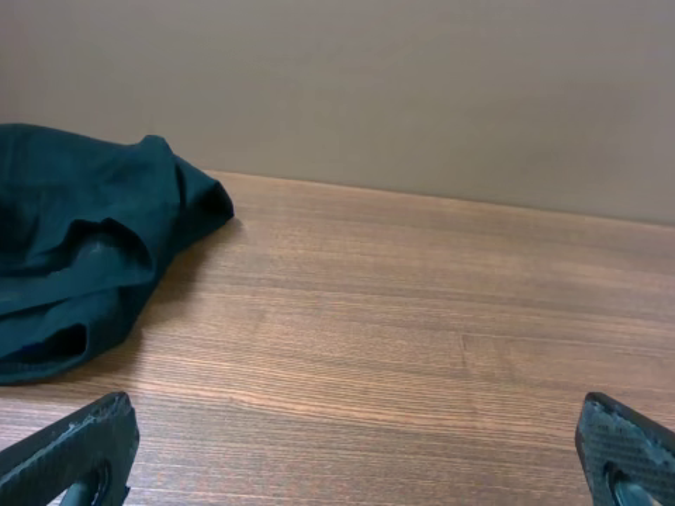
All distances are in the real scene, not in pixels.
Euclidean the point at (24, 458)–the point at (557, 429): 32 centimetres
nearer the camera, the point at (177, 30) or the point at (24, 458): The point at (24, 458)
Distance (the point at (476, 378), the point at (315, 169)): 37 centimetres
